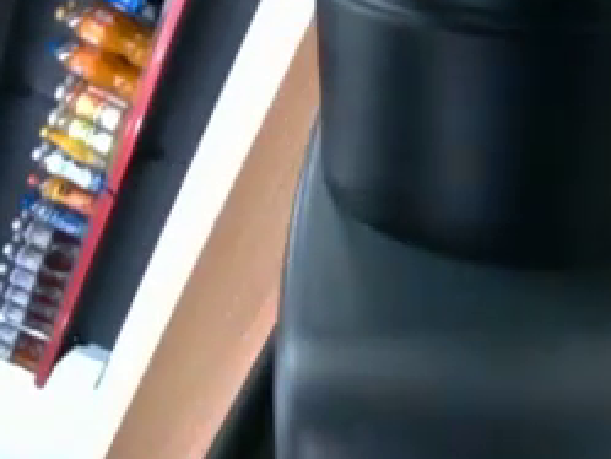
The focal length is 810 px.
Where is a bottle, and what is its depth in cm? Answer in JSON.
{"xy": [89, 60], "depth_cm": 177.7}
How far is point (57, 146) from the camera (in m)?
1.87
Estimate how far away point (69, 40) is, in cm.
180.5
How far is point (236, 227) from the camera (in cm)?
33.9
